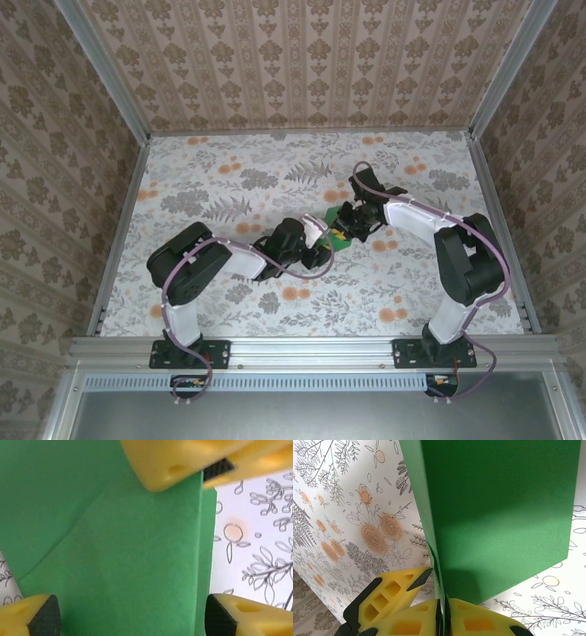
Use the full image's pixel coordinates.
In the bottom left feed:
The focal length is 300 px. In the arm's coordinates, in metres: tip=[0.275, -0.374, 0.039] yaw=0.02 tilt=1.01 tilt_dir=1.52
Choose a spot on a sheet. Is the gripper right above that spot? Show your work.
Sheet: pixel (109, 543)
Going straight down, the gripper lands at: (132, 607)
Error right in the picture ≈ -0.009 m
Error up in the picture ≈ 0.014 m
Picture right, in the arm's axes = (cos(yaw), sin(yaw)) = (cos(0.02), sin(0.02)) = (1.000, 0.020)
Picture up, in the arm's axes = (-sin(yaw), cos(yaw)) = (-0.020, 1.000)
Move = error right * picture right + error up * picture up = -0.009 * (1.000, 0.020) + 0.014 * (-0.020, 1.000) = (-0.009, 0.014) m
New position = tip + move = (0.275, -0.374) + (-0.009, 0.014) = (0.266, -0.360) m
Distance to move = sqrt((-0.009)^2 + 0.014^2) = 0.017 m
Lined up (within 0.02 m)? 0.017 < 0.02, so yes
